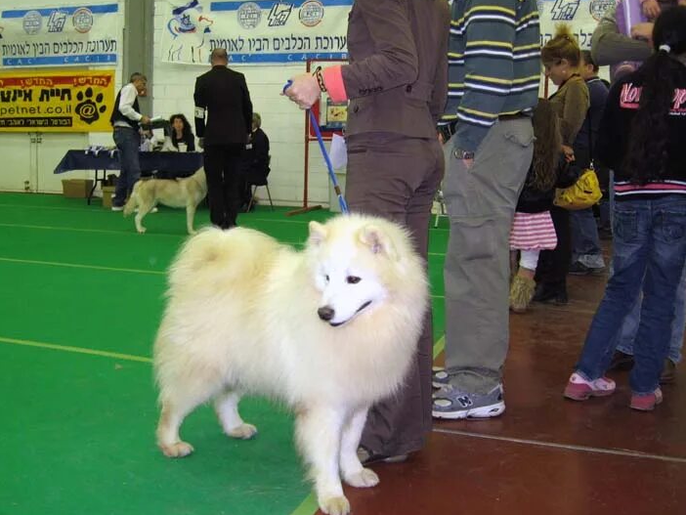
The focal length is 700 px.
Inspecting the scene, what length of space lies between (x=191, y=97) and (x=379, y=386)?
1100cm

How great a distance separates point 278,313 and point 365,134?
2.19 feet

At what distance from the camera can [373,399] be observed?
222 centimetres

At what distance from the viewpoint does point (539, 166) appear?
15.9 ft

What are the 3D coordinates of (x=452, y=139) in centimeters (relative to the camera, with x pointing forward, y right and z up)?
(284, 44, 47)

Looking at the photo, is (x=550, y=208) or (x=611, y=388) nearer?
(x=611, y=388)

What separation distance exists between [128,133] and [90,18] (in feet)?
13.4

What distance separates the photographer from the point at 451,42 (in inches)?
111

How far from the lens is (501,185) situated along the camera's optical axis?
2.86 meters

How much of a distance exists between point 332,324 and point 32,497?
1.10 metres

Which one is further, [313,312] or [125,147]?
[125,147]

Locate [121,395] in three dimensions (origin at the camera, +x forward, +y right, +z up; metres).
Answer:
(3.07, -0.97, -0.61)

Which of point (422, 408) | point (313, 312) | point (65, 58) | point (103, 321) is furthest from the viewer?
point (65, 58)

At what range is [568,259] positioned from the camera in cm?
528

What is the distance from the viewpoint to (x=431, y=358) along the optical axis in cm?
260

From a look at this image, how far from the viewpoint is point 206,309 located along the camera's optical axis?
8.03 feet

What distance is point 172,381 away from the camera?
248cm

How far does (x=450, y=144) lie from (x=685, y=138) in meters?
0.94

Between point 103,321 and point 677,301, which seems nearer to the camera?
point 677,301

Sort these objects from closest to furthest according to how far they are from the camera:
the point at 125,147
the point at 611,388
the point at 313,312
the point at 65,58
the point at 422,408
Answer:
the point at 313,312, the point at 422,408, the point at 611,388, the point at 125,147, the point at 65,58

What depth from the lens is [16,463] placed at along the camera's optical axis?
2.38 meters

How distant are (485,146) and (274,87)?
9538 mm

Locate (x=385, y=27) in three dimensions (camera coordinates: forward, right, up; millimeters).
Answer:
(2198, 132, 714)
